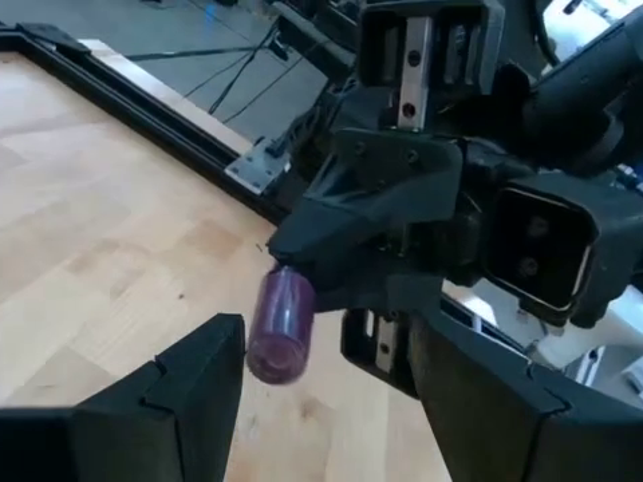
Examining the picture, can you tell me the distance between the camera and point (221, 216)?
45.7 cm

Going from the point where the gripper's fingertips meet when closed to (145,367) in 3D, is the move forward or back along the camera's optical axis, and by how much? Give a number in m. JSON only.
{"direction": "back", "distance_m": 0.041}

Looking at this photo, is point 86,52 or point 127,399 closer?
point 127,399

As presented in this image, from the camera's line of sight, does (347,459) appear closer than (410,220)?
No

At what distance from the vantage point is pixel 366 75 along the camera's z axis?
0.195 metres

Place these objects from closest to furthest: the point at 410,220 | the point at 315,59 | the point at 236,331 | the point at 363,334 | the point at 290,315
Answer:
the point at 236,331 < the point at 290,315 < the point at 410,220 < the point at 363,334 < the point at 315,59

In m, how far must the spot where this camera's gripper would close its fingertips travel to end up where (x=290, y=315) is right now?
0.012

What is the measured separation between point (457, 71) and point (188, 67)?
357.6cm

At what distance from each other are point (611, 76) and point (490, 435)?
191mm

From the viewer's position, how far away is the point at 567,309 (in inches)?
6.93

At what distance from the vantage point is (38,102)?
422 millimetres

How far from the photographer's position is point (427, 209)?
167 mm

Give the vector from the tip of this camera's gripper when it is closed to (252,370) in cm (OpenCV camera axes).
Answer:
(-1.9, 1.3, 0.1)

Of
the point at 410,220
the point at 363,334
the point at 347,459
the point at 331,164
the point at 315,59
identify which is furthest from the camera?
the point at 315,59

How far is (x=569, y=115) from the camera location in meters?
0.214

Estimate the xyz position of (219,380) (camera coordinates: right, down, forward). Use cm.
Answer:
(-1.9, 2.5, 7.7)

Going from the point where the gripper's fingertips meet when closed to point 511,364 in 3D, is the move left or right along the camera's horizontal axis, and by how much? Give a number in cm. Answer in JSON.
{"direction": "right", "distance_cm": 3.1}

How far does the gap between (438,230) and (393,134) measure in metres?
0.048

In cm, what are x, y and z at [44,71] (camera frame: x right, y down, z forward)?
(-32.0, -19.6, 47.4)

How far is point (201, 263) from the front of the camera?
38.0 centimetres

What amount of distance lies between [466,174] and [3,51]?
1.735 feet

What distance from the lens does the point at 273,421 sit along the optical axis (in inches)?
11.70

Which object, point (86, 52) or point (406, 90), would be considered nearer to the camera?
point (406, 90)

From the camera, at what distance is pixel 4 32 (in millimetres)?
453

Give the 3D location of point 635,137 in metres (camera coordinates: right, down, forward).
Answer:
(0.141, -0.047, 0.207)

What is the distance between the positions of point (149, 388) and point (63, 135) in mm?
429

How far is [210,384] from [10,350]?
22.4 centimetres
